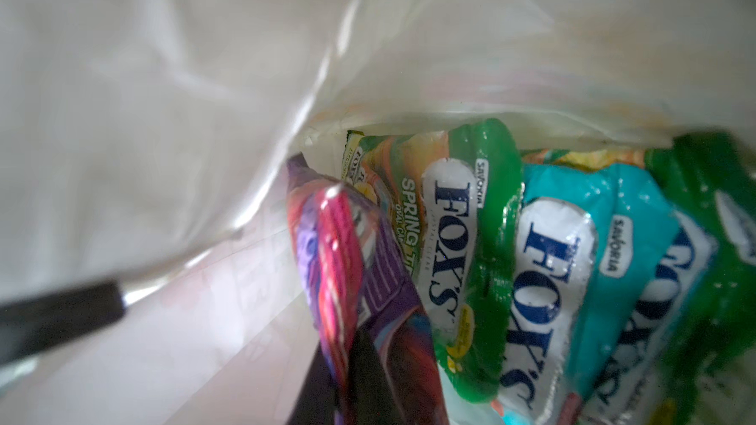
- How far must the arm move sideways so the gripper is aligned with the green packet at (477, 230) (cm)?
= 6.1 to the right
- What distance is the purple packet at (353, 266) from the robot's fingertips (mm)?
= 33
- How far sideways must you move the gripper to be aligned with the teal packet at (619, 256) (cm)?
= 10.5 to the right
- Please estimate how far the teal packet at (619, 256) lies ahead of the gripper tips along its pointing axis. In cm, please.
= 2.1
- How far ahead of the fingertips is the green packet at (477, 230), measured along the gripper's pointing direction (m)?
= 0.042
